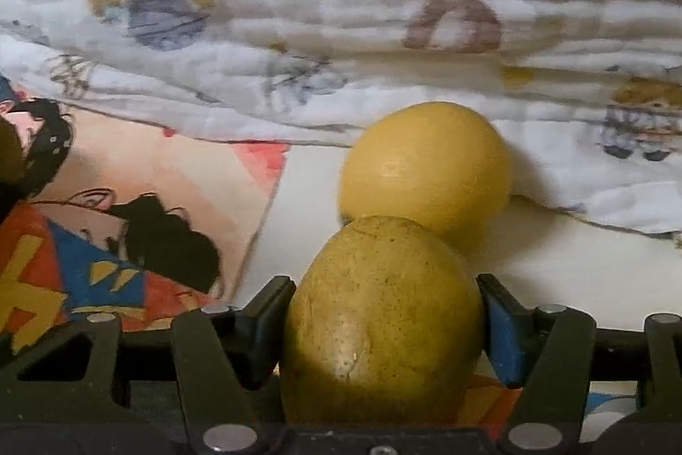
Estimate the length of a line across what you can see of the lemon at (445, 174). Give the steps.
True size ≈ 5.7 cm
Opposite edges: (351, 148), (511, 192)
Size in the image = √((511 - 351)² + (192 - 148)²) = 166 px
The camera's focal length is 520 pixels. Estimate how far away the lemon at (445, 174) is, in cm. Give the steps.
Depth = focal length · true size / size in the image = 520 · 5.7 / 166 = 17.9 cm
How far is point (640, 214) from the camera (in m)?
0.199
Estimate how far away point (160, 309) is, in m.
0.165
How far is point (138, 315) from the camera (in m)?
0.162
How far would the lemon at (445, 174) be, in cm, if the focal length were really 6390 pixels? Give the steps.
Depth = focal length · true size / size in the image = 6390 · 5.7 / 166 = 219.4 cm
